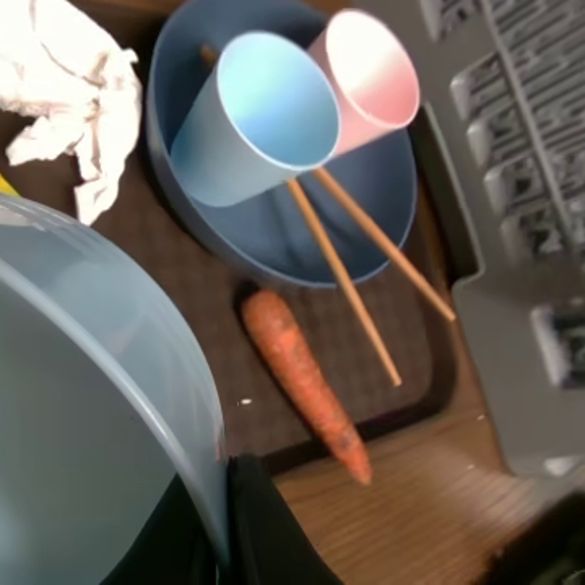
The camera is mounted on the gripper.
Query: To land on the light-blue cup at column 254, row 96, should the carrot at column 275, row 333 move up or down on screen?
Result: Up
Query: Is the carrot at column 275, row 333 wider than a width of 2 in?
Result: Nope
